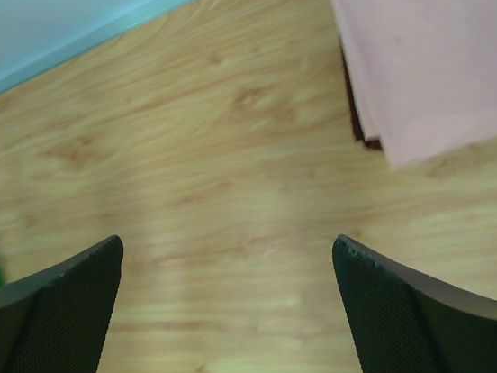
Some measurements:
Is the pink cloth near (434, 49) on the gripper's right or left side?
right
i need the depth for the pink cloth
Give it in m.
0.29
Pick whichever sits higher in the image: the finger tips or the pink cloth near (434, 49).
the pink cloth near (434, 49)
